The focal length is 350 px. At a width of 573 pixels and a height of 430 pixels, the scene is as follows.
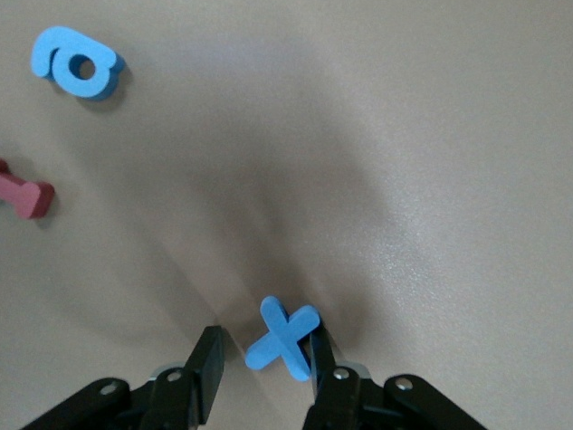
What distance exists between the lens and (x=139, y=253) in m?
0.154

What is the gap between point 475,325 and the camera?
0.146m

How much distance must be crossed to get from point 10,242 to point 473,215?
0.664 ft

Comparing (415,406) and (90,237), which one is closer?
(415,406)

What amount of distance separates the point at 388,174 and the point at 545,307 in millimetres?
86

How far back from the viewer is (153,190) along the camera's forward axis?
0.151m

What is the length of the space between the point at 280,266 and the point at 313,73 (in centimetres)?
8.1

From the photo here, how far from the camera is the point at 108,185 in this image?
6.00 inches

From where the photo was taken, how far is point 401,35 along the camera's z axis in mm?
139

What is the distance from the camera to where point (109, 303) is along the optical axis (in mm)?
156

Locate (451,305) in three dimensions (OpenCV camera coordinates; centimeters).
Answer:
(6.9, 3.8, 14.6)

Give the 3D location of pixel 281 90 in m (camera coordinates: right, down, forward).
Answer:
(-0.002, -0.051, 0.144)

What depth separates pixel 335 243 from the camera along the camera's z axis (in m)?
0.148

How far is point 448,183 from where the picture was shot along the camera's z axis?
142mm

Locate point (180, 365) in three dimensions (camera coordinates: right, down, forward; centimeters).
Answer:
(-4.7, 6.7, 15.4)

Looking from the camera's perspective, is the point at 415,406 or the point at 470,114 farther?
the point at 470,114

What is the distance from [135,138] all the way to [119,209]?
3.2 cm

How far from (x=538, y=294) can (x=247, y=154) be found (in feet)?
0.440

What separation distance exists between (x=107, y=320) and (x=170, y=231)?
5.1cm

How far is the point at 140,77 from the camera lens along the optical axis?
0.148m

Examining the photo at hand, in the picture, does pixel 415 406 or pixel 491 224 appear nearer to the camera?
pixel 415 406
